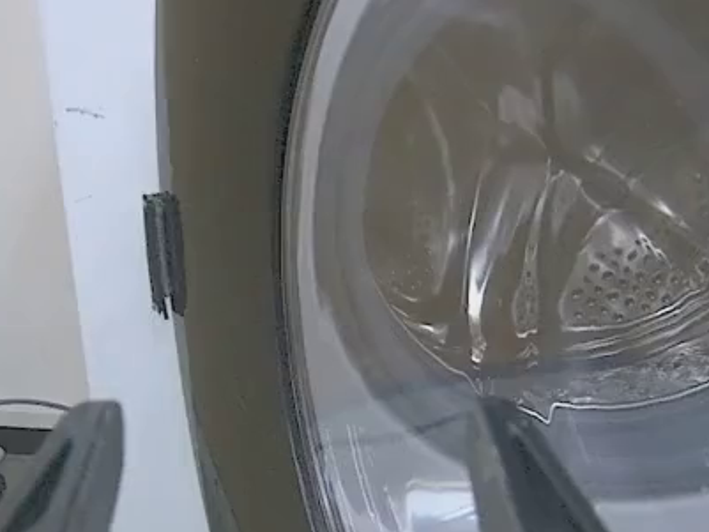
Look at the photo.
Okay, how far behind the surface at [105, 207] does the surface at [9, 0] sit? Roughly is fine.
0.50m.

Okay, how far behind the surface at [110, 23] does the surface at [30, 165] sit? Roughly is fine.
0.59m.

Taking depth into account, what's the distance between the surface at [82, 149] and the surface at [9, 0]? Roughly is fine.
0.61m.

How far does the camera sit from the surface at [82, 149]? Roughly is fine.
0.45m.

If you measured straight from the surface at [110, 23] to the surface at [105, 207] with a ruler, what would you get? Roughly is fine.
0.09m.

